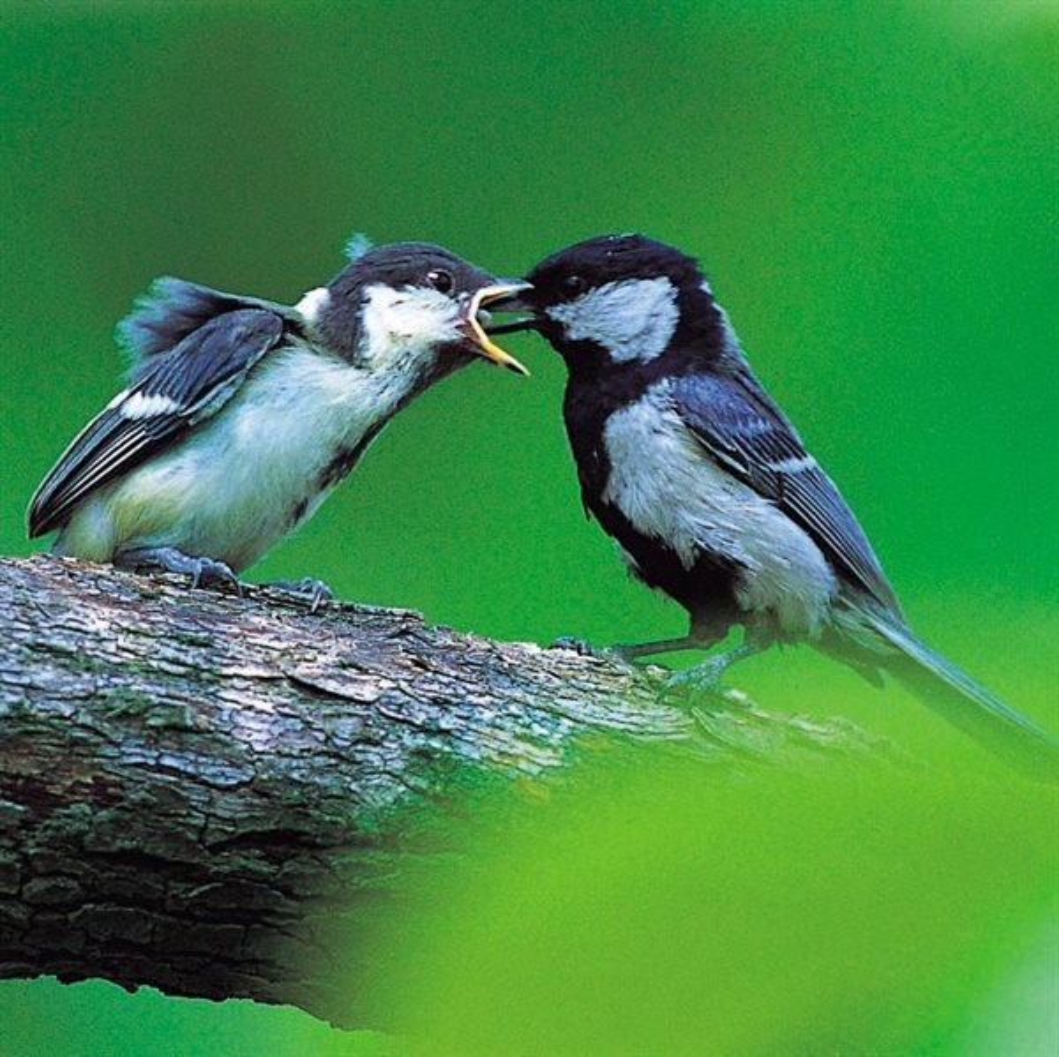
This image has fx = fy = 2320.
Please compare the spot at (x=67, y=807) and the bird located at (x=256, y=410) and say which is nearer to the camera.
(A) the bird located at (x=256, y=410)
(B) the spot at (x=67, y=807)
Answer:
(B)
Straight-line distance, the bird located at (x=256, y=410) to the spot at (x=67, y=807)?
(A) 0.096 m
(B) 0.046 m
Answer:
(A)
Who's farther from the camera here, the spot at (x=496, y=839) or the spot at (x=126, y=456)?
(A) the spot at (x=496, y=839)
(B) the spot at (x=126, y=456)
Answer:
(B)
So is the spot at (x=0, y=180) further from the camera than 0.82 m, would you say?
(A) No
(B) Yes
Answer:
(A)
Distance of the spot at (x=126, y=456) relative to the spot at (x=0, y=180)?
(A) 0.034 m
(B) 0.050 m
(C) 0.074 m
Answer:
(B)
